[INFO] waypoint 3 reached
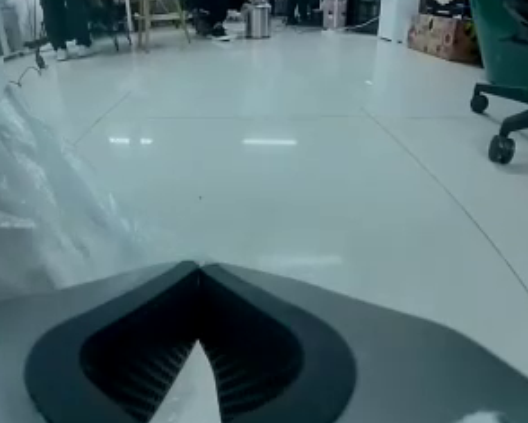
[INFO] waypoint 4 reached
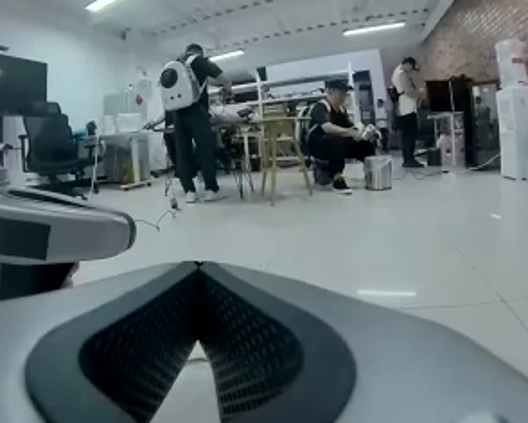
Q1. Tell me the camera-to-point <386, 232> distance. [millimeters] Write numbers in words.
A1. one thousand four hundred sixty-six millimetres

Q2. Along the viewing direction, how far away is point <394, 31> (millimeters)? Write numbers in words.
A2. four thousand six hundred forty-six millimetres

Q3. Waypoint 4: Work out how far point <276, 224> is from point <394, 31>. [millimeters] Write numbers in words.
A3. five thousand three hundred twelve millimetres

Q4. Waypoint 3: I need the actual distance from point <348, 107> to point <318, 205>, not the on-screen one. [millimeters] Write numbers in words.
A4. four hundred ninety-nine millimetres

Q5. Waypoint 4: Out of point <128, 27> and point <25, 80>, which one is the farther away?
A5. point <128, 27>

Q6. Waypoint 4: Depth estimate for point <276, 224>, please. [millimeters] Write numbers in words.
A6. one thousand seven hundred seventy-nine millimetres

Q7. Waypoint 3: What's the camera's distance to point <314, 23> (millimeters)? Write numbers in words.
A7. three thousand five hundred ninety-four millimetres

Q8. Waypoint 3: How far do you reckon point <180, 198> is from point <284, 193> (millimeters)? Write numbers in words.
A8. one hundred seventy-six millimetres

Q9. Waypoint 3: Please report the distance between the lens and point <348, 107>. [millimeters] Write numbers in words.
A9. eight hundred four millimetres

